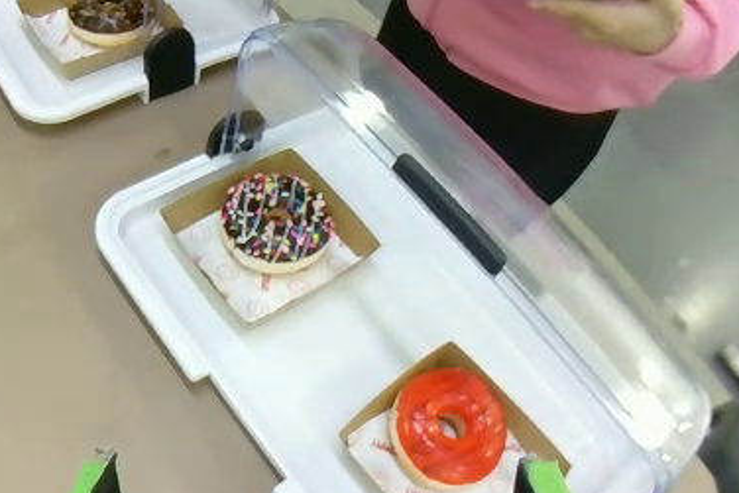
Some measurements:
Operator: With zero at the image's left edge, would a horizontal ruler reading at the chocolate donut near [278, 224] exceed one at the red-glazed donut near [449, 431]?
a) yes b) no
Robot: b)
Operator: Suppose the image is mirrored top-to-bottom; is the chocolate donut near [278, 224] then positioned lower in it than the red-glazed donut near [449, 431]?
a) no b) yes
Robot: b)
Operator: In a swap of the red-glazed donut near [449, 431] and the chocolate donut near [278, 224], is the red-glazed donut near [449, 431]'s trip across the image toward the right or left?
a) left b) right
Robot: a)
